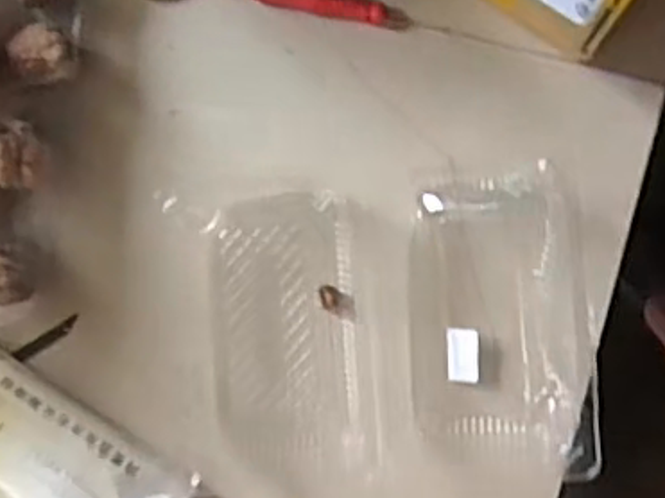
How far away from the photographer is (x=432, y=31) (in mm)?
589

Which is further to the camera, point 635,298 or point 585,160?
point 635,298

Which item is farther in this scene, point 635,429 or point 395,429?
point 635,429

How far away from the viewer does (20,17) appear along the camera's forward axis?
1.893ft

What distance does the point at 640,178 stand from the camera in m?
0.58

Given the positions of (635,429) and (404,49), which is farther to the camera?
(635,429)

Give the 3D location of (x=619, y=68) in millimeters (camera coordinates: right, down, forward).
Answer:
(165, -104, 572)

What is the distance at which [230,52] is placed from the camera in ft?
1.99

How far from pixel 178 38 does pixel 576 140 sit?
24.3 centimetres

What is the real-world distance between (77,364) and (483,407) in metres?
0.25

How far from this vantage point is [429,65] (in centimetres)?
59.2

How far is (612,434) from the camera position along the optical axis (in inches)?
36.22

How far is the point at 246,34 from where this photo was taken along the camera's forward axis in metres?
0.60

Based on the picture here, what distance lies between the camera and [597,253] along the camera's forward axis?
584 millimetres

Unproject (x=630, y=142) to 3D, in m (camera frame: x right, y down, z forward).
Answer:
(0.172, -0.062, 0.577)

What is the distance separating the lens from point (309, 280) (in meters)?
0.61

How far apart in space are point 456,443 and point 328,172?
0.18 m

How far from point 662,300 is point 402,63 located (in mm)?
460

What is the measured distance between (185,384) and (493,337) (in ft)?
0.62

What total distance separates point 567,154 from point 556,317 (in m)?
0.10

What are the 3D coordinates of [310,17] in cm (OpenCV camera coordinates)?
(-1.3, -13.7, 59.7)
